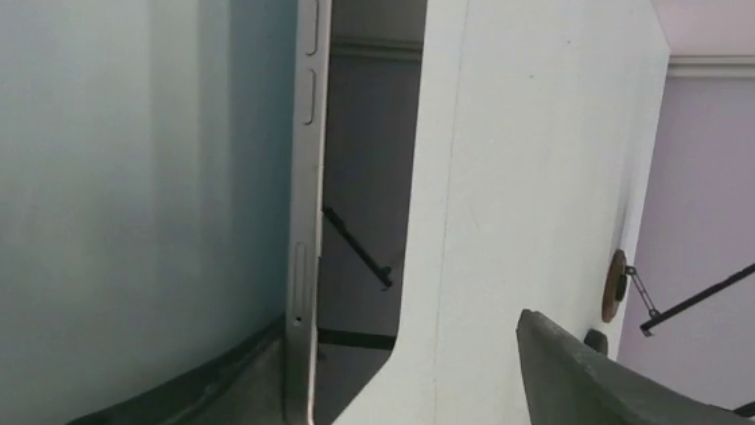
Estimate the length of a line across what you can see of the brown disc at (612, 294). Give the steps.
Real span ~ 9.1 cm
Edges: (606, 322), (622, 250)
Span in pixels = sqrt((622 - 606)**2 + (322 - 250)**2) = 74 px
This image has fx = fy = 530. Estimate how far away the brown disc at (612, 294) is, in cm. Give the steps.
Depth = focal length * real span / span in pixels = 530 * 9.1 / 74 = 65.2 cm
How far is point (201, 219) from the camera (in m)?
0.12
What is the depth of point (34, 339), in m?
0.10
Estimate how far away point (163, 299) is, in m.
0.12
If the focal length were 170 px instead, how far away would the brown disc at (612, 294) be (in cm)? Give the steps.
Depth = focal length * real span / span in pixels = 170 * 9.1 / 74 = 20.9 cm
